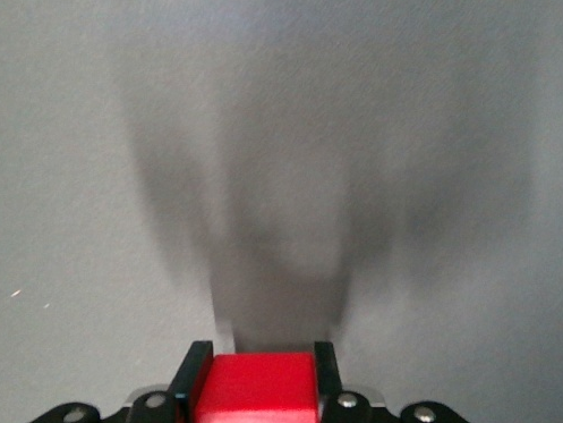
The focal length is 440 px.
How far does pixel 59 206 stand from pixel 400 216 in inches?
4.90

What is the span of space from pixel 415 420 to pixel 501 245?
0.258ft

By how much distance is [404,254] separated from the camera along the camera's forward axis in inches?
6.24

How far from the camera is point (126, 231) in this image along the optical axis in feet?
0.53

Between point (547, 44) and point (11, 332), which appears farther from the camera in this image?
point (11, 332)

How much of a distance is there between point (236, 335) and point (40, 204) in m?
0.09

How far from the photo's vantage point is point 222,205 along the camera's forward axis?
15.8 cm

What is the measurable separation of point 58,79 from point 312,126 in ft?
0.29

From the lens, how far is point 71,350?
175mm

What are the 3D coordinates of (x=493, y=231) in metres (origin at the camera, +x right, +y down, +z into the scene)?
(0.075, 0.007, 0.155)

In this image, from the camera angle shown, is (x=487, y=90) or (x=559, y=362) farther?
(x=559, y=362)

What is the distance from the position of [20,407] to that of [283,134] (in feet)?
0.52

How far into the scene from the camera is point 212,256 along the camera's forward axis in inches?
6.40

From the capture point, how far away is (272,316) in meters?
0.17

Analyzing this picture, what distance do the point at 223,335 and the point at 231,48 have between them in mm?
105

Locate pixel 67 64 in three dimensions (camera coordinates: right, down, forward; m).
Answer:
(-0.073, -0.050, 0.150)

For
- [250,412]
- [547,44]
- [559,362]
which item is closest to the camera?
[250,412]

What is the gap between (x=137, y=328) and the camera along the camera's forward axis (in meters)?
0.17

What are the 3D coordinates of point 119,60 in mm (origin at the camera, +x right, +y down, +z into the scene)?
(-55, -51, 149)

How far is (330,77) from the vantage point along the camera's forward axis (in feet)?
0.48

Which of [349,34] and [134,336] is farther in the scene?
[134,336]

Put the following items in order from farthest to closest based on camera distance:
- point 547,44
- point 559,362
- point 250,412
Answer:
1. point 559,362
2. point 547,44
3. point 250,412

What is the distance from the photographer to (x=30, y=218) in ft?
0.54
